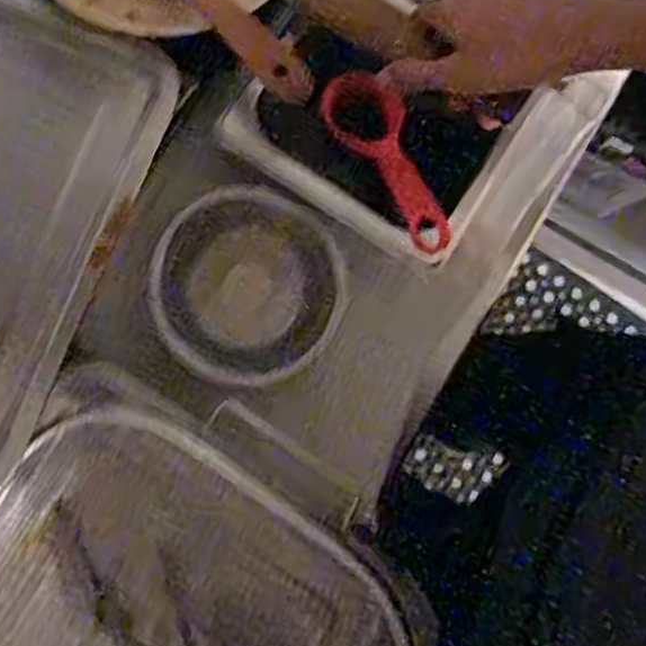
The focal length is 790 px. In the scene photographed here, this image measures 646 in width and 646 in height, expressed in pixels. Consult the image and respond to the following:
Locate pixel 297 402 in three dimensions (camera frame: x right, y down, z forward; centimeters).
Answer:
(-2.0, 5.1, 55.5)

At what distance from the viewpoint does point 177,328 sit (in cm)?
54.3

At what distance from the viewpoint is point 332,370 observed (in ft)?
1.845

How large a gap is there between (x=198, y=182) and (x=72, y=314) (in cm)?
12.5

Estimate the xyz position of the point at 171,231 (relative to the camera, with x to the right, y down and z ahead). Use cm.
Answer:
(-10.6, -6.3, 54.1)

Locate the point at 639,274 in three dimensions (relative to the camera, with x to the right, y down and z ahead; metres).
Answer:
(0.480, -0.085, 1.326)

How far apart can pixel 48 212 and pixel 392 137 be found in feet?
0.780

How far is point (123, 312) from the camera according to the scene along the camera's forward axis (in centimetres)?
53.0

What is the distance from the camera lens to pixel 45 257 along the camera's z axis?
1.693 feet

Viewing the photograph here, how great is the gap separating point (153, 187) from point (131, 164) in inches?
0.87

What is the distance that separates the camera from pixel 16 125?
0.511m

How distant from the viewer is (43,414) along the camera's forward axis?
50.1 cm

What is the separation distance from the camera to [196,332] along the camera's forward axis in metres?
0.547

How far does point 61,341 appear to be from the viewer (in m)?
0.513

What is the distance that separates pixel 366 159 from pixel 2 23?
0.267 meters

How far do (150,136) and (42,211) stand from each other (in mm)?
90

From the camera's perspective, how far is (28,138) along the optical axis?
0.512m

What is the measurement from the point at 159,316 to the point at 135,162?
107mm
